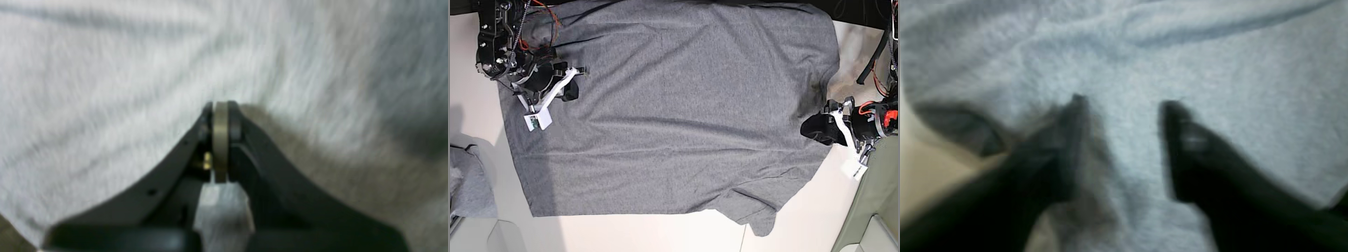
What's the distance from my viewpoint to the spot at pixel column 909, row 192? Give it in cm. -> 15.0cm
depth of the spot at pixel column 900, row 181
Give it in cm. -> 14.9cm
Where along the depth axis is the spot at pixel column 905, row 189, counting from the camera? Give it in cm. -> 15.0cm
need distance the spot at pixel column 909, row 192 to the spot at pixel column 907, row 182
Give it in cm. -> 0.6cm
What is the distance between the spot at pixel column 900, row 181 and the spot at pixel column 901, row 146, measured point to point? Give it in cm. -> 2.3cm
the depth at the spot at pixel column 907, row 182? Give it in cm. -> 15.0cm
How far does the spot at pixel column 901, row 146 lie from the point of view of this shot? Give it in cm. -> 14.9cm
